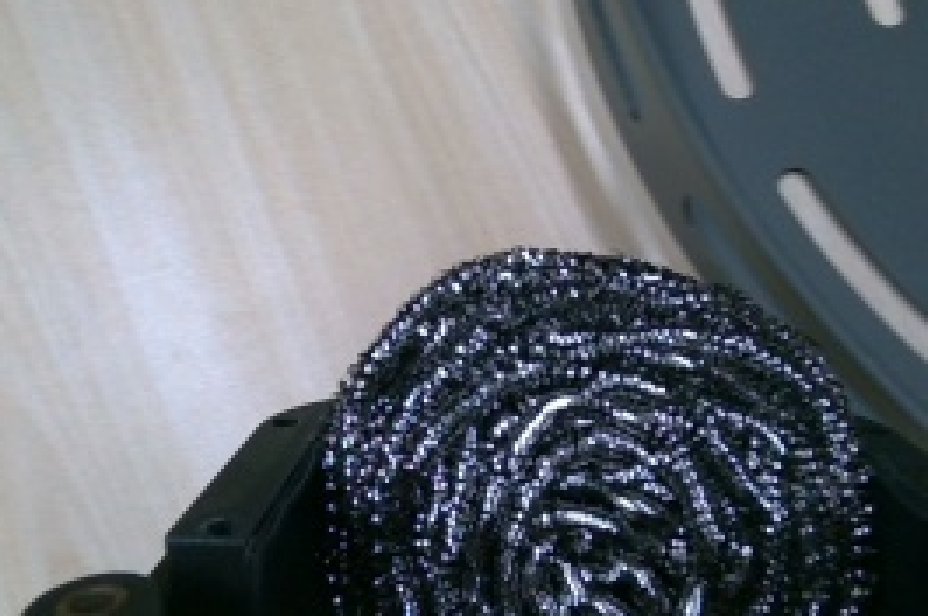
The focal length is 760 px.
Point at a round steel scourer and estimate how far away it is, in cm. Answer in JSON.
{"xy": [600, 516], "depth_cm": 6.2}
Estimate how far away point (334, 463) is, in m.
0.07
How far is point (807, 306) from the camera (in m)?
0.18
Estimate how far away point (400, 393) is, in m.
0.07
